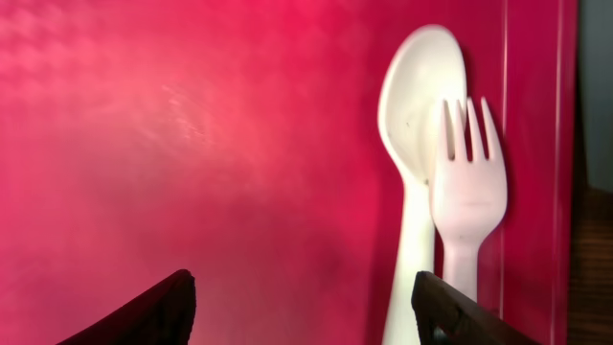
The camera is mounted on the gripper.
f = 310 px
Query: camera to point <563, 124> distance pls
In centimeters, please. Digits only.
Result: 11.1
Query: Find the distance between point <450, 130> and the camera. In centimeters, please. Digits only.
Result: 11.9
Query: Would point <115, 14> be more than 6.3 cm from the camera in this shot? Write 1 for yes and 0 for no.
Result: 1
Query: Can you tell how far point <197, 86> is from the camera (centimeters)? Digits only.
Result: 14.6
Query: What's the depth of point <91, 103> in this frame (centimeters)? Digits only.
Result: 15.8
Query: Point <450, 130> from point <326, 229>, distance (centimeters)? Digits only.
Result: 6.5
